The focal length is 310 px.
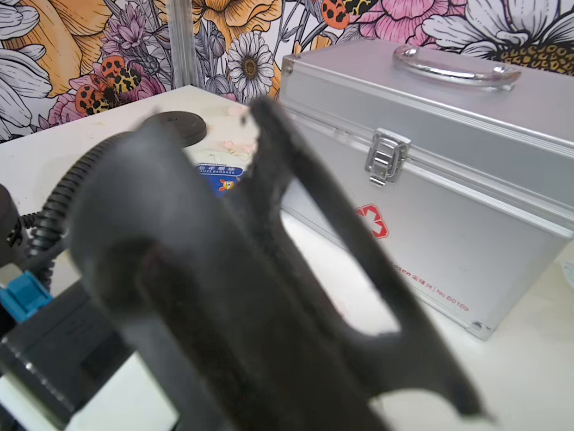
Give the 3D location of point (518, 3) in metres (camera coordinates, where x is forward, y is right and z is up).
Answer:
(0.386, 0.255, 0.221)

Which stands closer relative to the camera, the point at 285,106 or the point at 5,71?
the point at 285,106

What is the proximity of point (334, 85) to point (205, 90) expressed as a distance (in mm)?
489

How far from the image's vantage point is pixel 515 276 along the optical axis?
0.802 feet

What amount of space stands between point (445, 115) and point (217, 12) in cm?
56.9

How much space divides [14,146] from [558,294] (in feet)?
2.406

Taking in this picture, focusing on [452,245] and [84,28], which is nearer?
[452,245]

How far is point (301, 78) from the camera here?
29.5 centimetres

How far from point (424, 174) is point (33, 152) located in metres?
0.540

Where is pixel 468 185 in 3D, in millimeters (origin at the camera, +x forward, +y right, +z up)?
(239, 128, 19)

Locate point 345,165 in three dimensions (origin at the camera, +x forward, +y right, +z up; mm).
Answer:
(299, 52, 43)

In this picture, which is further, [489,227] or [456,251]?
[456,251]

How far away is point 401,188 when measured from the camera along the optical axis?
27.3 centimetres

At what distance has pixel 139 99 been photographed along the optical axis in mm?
675

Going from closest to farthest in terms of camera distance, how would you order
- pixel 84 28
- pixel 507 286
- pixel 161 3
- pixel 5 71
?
pixel 507 286 → pixel 5 71 → pixel 84 28 → pixel 161 3

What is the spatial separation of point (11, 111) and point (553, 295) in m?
0.790

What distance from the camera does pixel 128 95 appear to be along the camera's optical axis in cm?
65.0

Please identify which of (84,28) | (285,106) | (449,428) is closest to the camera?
(449,428)

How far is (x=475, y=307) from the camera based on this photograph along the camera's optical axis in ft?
0.901

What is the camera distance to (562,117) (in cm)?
22.5

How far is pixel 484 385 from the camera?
0.255 meters

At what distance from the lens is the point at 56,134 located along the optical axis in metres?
0.489

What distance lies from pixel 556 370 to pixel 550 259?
4.24 inches
